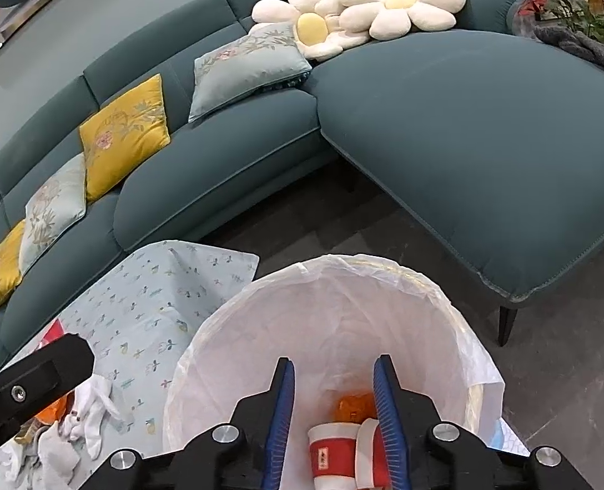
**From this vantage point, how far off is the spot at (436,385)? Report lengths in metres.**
0.301m

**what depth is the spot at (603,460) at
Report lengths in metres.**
0.342m

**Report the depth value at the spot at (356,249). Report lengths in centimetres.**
97.5cm

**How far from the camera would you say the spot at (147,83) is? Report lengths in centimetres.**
116.7cm

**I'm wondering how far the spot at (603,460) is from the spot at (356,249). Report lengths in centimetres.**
82.5cm

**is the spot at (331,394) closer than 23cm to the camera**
no

